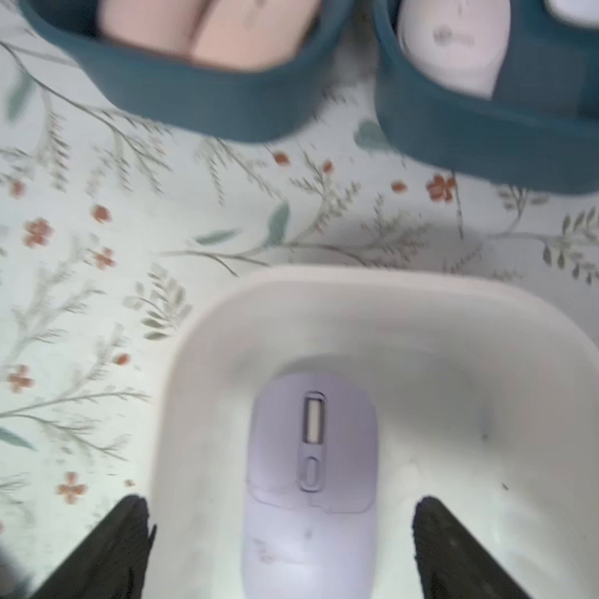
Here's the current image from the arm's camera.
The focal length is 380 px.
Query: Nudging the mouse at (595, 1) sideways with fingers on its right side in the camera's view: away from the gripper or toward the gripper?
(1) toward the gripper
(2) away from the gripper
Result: 1
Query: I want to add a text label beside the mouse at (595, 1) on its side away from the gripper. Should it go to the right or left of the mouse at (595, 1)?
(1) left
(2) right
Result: 2
